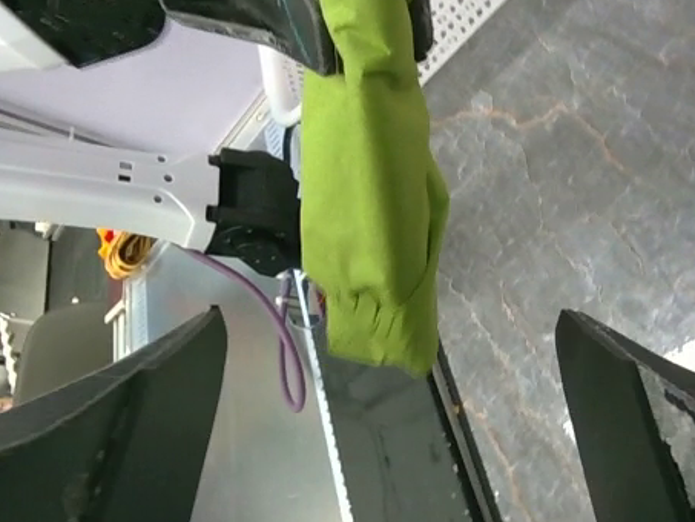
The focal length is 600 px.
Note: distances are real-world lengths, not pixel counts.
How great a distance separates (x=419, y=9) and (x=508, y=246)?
340 mm

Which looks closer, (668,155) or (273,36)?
(273,36)

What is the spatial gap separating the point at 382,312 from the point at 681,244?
0.910 ft

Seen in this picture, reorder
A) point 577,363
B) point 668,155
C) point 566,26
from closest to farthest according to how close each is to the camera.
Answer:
point 577,363, point 668,155, point 566,26

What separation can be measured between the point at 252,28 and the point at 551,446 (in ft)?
1.07

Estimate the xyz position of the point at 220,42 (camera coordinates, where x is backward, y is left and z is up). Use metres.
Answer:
(-0.730, 0.153, 0.264)

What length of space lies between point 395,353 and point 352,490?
0.40 m

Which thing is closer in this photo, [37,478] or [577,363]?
[37,478]

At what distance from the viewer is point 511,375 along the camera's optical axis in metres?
0.41

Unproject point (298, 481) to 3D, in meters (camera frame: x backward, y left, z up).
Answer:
(-0.554, 0.043, -0.199)

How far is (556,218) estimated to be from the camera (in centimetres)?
40.3

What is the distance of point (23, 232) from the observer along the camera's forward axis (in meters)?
4.80

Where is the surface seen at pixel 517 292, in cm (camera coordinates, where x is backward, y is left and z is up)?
(-41.5, -12.0, -2.2)

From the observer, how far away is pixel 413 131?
4.20 inches

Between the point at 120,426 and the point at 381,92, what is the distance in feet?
0.22

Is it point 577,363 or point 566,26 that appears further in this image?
point 566,26

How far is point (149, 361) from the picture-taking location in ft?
0.37

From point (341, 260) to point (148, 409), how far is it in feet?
0.15

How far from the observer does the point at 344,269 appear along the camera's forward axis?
12.6 cm

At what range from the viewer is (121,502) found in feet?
0.32

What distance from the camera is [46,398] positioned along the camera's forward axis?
0.10 metres

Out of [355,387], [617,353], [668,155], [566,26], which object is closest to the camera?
[617,353]

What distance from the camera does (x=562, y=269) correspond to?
391 millimetres
